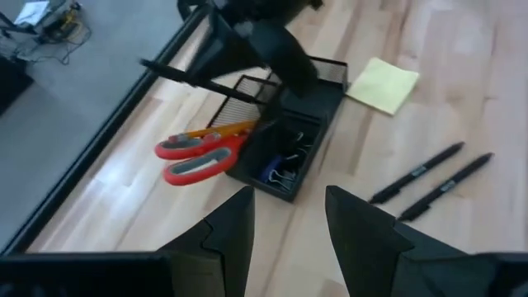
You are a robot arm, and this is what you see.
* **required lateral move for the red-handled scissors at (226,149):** Left
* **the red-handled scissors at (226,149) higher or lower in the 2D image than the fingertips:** Higher
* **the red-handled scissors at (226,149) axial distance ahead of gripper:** 0.16 m
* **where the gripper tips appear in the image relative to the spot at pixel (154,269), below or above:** Above
